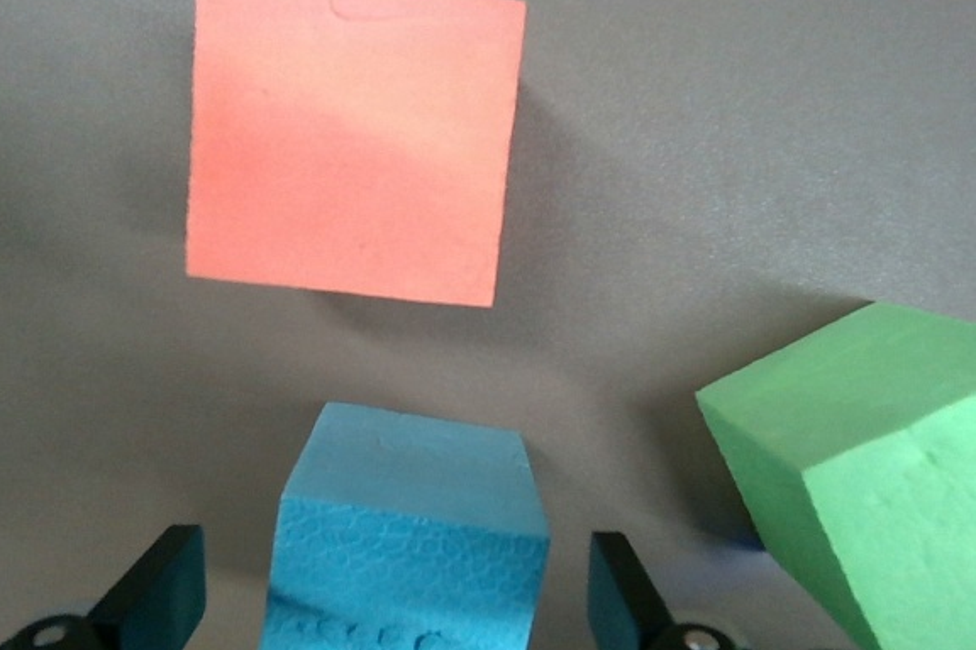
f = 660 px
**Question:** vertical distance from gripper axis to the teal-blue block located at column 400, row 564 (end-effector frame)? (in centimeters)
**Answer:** 1.3 cm up

